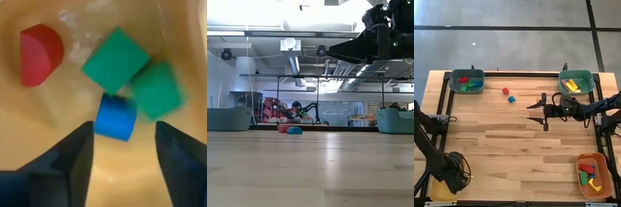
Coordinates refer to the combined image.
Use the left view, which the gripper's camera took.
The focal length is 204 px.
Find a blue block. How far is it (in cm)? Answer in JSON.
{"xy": [116, 117], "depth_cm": 14.8}
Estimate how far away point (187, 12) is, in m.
0.139
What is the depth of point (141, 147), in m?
0.201
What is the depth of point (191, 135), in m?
0.185
